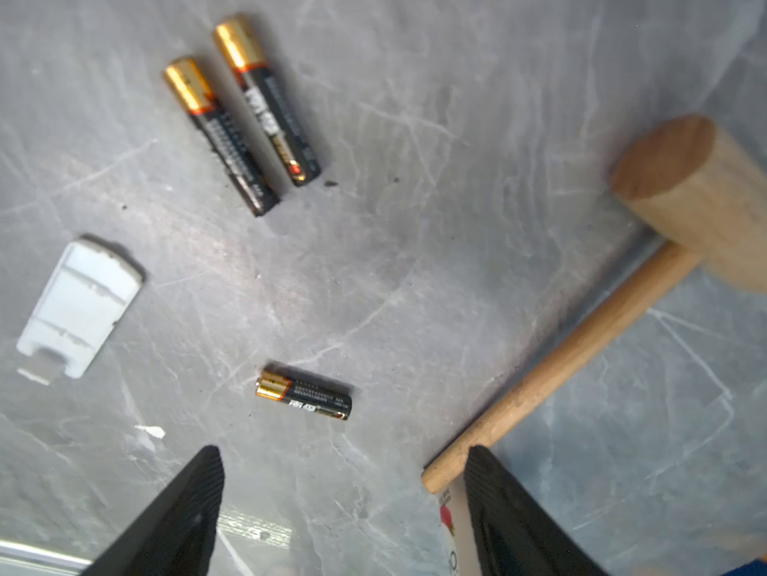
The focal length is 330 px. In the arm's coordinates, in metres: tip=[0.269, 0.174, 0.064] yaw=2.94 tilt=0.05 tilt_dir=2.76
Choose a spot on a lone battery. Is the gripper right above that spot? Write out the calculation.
Lone battery: at (303, 395)
Going straight down, the gripper lands at: (339, 343)
Gap right in the image ≈ -0.017 m
Gap up in the image ≈ -0.022 m
Image right, in the arm's axes = (cos(yaw), sin(yaw)) = (cos(2.94), sin(2.94)) = (-0.980, 0.200)
Image up, in the arm's axes = (-sin(yaw), cos(yaw)) = (-0.200, -0.980)
Move = gap right × image right + gap up × image up = -0.017 × (-0.980, 0.200) + (-0.022) × (-0.200, -0.980) = (0.021, 0.018) m
New position = tip + move = (0.269, 0.174) + (0.021, 0.018) = (0.290, 0.192) m
Length of the move = √(0.021² + 0.018²) = 0.028 m
Lined up (within 0.02 m)? 0.028 ≥ 0.02, so no
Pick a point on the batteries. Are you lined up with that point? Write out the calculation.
Batteries: at (267, 102)
Going straight down, the gripper lands at: (339, 343)
Gap right in the image ≈ -0.019 m
Gap up in the image ≈ 0.087 m
Image right, in the arm's axes = (cos(yaw), sin(yaw)) = (cos(2.94), sin(2.94)) = (-0.980, 0.200)
Image up, in the arm's axes = (-sin(yaw), cos(yaw)) = (-0.200, -0.980)
Move = gap right × image right + gap up × image up = -0.019 × (-0.980, 0.200) + 0.087 × (-0.200, -0.980) = (0.001, -0.089) m
New position = tip + move = (0.269, 0.174) + (0.001, -0.089) = (0.270, 0.085) m
Length of the move = √(0.001² + (-0.089)²) = 0.089 m
Lined up (within 0.02 m)? 0.089 ≥ 0.02, so no
